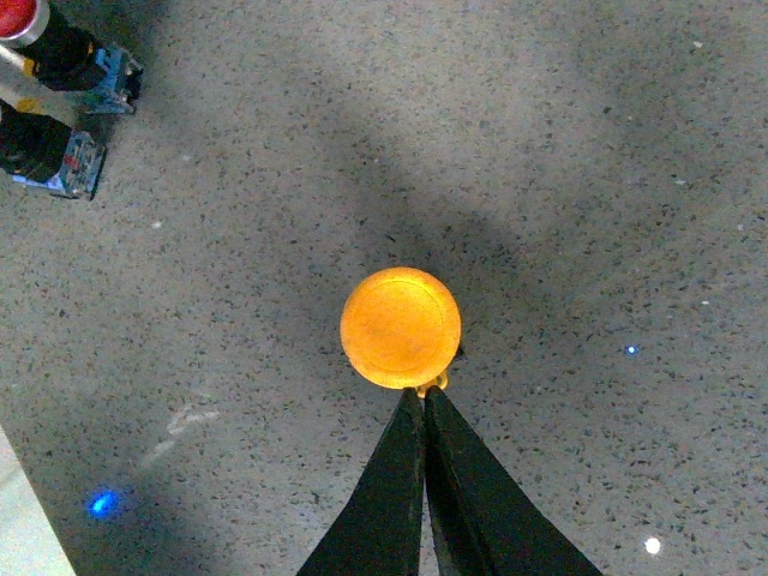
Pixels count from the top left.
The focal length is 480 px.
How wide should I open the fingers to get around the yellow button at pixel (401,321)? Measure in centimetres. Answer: 3.5cm
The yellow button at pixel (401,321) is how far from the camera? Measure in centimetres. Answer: 14.1cm
